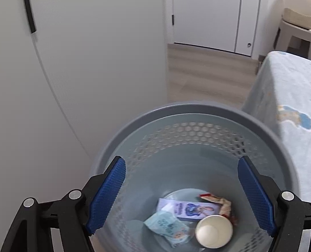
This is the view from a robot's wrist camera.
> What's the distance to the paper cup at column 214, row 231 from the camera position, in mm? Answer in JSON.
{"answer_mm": 289}
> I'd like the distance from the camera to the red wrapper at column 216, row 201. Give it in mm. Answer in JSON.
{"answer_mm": 355}
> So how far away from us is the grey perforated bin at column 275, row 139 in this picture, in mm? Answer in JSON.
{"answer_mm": 201}
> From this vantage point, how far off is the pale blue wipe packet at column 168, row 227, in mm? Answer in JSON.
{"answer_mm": 329}
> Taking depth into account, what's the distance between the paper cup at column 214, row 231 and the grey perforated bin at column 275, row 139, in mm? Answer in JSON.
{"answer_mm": 216}
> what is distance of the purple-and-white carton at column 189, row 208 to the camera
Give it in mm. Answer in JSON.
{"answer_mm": 367}
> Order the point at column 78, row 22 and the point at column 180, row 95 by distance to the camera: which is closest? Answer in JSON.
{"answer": "point at column 78, row 22"}
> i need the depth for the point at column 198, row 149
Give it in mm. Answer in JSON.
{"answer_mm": 331}
